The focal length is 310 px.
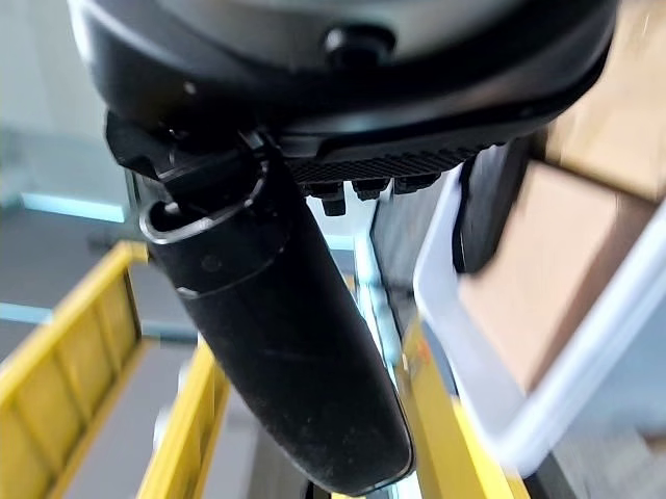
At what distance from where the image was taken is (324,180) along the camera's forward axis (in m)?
0.08

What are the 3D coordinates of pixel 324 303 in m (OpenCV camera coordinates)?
(-0.002, 0.009, 0.066)

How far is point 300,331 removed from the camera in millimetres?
65

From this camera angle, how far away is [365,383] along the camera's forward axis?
2.89 inches

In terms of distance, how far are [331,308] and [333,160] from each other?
1.25 inches

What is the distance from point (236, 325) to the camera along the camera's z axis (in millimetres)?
63

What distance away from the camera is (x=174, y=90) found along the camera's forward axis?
1.94 inches

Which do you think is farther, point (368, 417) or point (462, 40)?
point (368, 417)

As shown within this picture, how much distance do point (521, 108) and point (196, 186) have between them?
6.2 centimetres

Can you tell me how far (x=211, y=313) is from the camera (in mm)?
62

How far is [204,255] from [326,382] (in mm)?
38

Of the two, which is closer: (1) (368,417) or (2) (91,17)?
(2) (91,17)

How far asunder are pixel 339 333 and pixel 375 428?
0.093ft

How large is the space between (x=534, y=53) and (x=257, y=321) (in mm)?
66

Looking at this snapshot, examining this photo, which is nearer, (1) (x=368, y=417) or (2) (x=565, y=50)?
(2) (x=565, y=50)

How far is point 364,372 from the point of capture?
0.07m

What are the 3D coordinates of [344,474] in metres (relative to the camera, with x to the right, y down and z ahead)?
(0.003, 0.055, 0.080)

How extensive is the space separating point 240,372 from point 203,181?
0.04 metres

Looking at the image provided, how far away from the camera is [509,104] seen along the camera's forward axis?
57 millimetres

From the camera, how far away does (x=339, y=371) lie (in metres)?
0.07

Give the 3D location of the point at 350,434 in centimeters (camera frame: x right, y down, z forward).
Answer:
(0.4, 4.2, 7.6)
